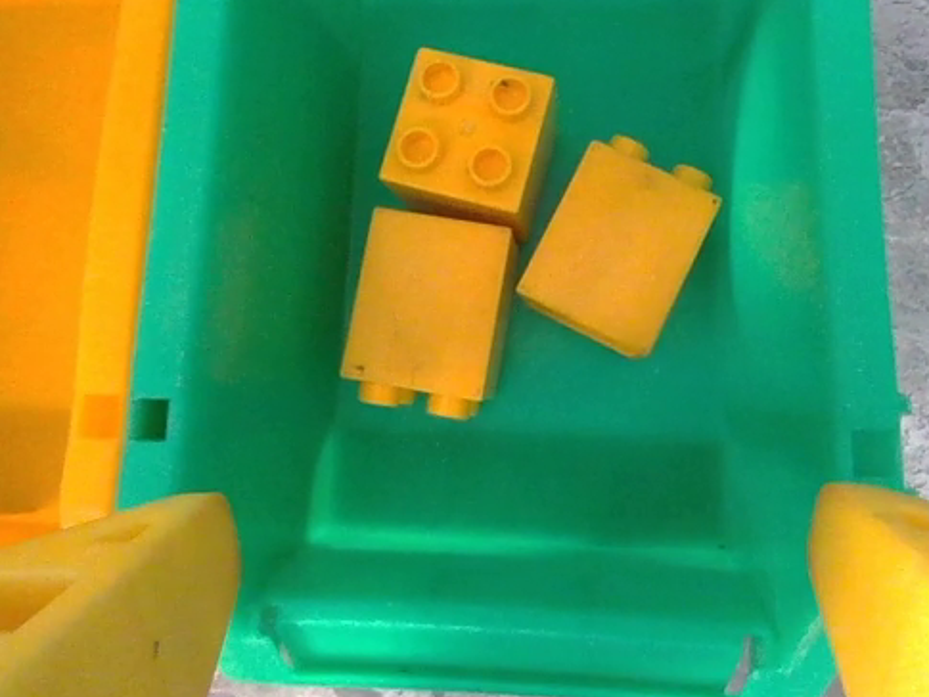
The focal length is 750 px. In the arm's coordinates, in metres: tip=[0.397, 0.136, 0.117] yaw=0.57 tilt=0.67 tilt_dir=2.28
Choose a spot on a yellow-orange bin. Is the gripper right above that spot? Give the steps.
Yellow-orange bin: pixel (16, 167)
Where the gripper would land: (564, 469)
Error right in the image ~ -0.155 m
Error up in the image ~ 0.085 m
Image right, in the arm's axes = (cos(yaw), sin(yaw)) = (cos(0.57), sin(0.57)) = (0.842, 0.540)
Image up, in the arm's axes = (-sin(yaw), cos(yaw)) = (-0.540, 0.842)
Move = error right * image right + error up * image up = -0.155 * (0.842, 0.540) + 0.085 * (-0.540, 0.842) = (-0.176, -0.012) m
Goal = tip + move = (0.397, 0.136) + (-0.176, -0.012) = (0.221, 0.124) m
Distance to move = sqrt((-0.176)**2 + (-0.012)**2) = 0.176 m
Lined up (within 0.02 m)? 0.176 >= 0.02, so no
